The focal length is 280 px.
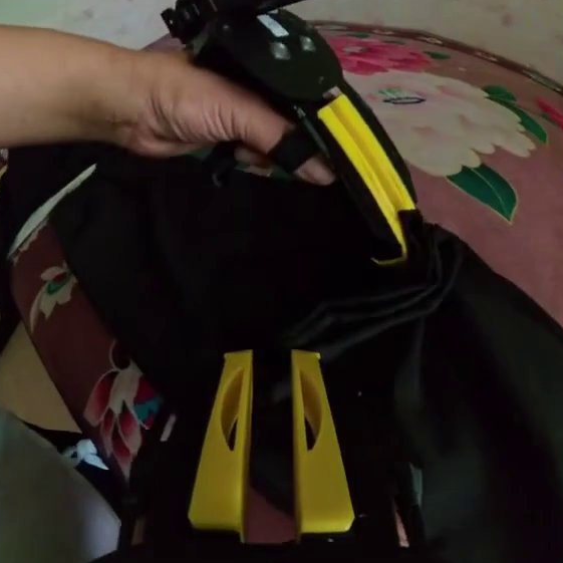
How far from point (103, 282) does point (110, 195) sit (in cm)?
15.6

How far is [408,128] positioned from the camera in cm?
49.0

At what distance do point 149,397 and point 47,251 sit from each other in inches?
16.12

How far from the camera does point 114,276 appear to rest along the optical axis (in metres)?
0.322

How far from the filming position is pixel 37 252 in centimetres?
45.2

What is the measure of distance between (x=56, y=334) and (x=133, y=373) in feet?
0.599

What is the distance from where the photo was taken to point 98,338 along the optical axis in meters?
0.310

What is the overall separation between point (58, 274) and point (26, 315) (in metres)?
0.107

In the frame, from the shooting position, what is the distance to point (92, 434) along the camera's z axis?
0.252 metres

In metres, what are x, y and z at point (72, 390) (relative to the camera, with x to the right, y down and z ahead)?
(-0.274, 0.127, 0.287)

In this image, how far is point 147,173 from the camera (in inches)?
15.94

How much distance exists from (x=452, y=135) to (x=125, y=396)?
2.251ft

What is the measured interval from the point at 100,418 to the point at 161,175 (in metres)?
0.347

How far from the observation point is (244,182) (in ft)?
1.155

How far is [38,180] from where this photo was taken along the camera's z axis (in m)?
0.486

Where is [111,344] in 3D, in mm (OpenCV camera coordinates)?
(-206, 67, 300)

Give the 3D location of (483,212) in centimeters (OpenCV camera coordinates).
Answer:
(27.9, -11.2, 34.5)

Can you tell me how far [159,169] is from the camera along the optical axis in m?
0.407
